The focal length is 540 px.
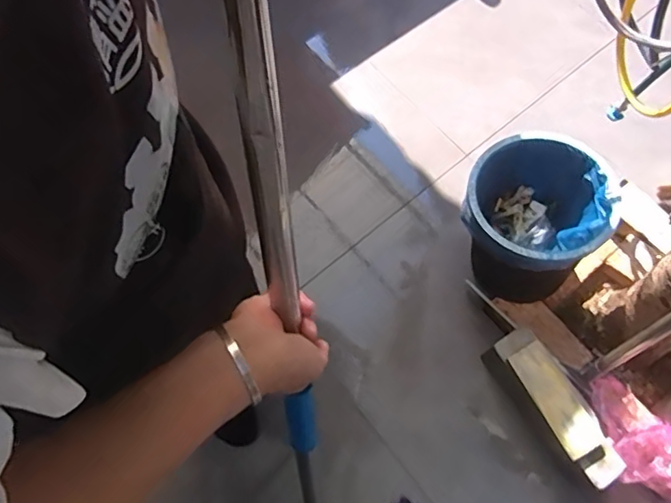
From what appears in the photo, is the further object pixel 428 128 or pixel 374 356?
pixel 428 128

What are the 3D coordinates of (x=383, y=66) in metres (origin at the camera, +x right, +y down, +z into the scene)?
(0.138, -0.525, 1.484)

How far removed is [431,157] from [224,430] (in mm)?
805

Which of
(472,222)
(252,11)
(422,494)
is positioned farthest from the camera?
(422,494)

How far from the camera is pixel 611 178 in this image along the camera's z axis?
3.212 feet

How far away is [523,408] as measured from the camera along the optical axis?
116.6 cm

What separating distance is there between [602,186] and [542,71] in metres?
0.57

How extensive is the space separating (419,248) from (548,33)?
74.2 cm

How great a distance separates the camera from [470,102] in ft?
4.72

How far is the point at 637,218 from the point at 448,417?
0.68 meters

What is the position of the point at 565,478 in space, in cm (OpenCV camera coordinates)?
(47.0, 45.6, 111.5)

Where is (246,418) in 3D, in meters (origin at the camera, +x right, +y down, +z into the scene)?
(-0.184, 0.349, 1.196)

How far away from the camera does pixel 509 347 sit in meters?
1.05

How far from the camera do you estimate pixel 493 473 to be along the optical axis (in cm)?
113.8

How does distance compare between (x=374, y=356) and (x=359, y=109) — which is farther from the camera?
(x=359, y=109)

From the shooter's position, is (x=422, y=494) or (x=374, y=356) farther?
(x=374, y=356)

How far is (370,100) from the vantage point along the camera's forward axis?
143.9 centimetres

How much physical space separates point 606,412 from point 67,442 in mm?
1013

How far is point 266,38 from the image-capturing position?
0.29 metres

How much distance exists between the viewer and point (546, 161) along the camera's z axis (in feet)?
3.67

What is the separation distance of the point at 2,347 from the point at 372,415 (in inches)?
42.72

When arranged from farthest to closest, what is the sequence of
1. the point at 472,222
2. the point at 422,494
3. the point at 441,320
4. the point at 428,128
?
the point at 428,128 → the point at 441,320 → the point at 422,494 → the point at 472,222

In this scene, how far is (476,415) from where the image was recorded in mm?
1183
